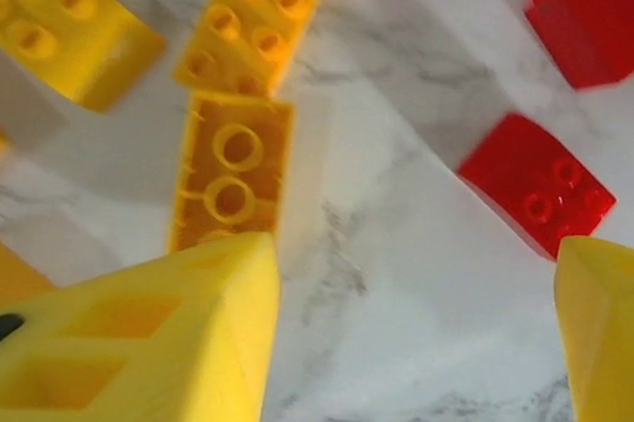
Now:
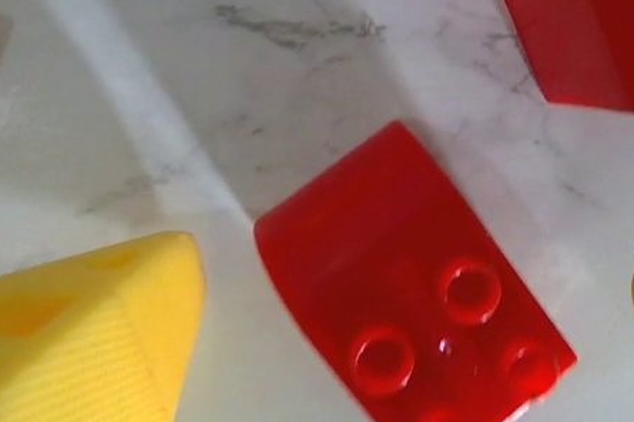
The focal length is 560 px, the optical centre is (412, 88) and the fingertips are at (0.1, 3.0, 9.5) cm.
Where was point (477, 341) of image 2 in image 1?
[573, 195]
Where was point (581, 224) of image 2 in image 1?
[602, 146]
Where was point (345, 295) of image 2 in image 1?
[514, 185]
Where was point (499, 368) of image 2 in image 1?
[585, 205]
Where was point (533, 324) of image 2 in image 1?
[595, 185]
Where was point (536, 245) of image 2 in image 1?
[584, 161]
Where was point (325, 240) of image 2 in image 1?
[496, 165]
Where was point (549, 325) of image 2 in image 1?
[601, 186]
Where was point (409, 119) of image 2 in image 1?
[513, 110]
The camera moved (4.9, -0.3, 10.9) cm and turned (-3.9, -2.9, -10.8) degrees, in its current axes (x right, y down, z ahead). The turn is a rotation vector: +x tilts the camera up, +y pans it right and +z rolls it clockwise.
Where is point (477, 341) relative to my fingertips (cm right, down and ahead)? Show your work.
Match in image 1: (573, 195)
Lens distortion: small
Without the rotation = (573, 195) rotated by (3.9, 2.9, 10.8) degrees = (582, 188)
Shift in y = 188 - 341 = -153 px
Pixels from centre = 188 - 88 = 100 px
Depth = (focal length * move down - pixels from centre * move ahead) / shift = (560 * (-0.3) - 100 * 10.9) / (-153) = (-168 - 1090) / (-153) = -1258 / (-153) = 8.2 cm
Right of the camera = (x - centre x) * depth / focal length = (477 - 412) * 8.2 / 560 = 1.0 cm
Down from the camera = (y - centre y) * depth / focal length = (341 - 88) * 8.2 / 560 = 3.7 cm
From the fingertips = (right, down, depth) - fingertips = (1.0, 3.7, 8.2) - (0.1, 3.0, 9.5) = (0.9, 0.7, -1.3) cm
Is that point where the fingertips would close? yes
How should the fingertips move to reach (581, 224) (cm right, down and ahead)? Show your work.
Match in image 1: (602, 146)
Lens distortion: small
Without the rotation = (602, 146) rotated by (3.9, 2.9, 10.8) degrees = (622, 146)
Shift in y = 146 - 224 = -78 px
Pixels from centre = 146 - 88 = 58 px
Depth = (focal length * move down - pixels from centre * move ahead) / shift = (560 * (-0.3) - 58 * 10.9) / (-78) = (-168 - 632.2) / (-78) = -800.2 / (-78) = 10.3 cm
Right of the camera = (x - centre x) * depth / focal length = (581 - 412) * 10.3 / 560 = 3.1 cm
Down from the camera = (y - centre y) * depth / focal length = (224 - 88) * 10.3 / 560 = 2.5 cm
From the fingertips = (right, down, depth) - fingertips = (3.1, 2.5, 10.3) - (0.1, 3.0, 9.5) = (3.0, -0.5, 0.8) cm
Is that point where the fingertips would close? maybe
